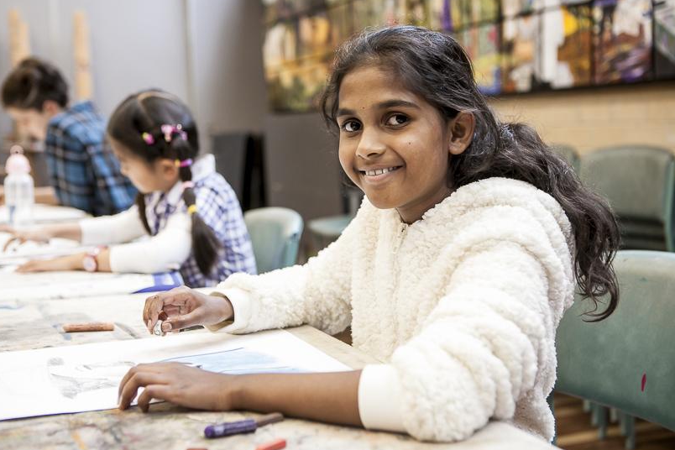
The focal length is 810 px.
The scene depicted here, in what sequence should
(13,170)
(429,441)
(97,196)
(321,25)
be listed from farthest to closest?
1. (321,25)
2. (97,196)
3. (13,170)
4. (429,441)

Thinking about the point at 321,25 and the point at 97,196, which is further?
the point at 321,25

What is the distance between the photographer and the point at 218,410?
84 cm

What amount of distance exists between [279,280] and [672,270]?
0.57 metres

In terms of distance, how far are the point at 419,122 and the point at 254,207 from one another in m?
5.27

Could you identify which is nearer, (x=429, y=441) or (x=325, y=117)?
(x=429, y=441)

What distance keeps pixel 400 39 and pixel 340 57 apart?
4.2 inches

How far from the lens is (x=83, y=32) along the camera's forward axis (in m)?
5.70

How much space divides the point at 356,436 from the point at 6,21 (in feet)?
18.5

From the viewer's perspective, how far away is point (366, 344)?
117cm

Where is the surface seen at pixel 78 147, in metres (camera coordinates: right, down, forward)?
(-1.04, -0.31, 3.25)

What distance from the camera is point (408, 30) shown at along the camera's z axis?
111 centimetres

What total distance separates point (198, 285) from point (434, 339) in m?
1.41

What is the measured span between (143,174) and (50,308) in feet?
2.50

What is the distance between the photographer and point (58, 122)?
327 centimetres

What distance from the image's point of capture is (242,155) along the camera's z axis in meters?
6.16

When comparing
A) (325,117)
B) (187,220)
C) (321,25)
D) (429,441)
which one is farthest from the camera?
(321,25)

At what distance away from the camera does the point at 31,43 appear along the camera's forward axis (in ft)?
18.9

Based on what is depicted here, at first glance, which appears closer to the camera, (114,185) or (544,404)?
(544,404)

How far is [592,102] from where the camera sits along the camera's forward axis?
3.48m

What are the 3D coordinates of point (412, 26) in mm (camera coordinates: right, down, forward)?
(105, -278, 1133)

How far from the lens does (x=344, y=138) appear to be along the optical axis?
44.1 inches

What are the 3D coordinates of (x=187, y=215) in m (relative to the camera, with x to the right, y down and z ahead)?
(-0.38, -0.02, 2.04)
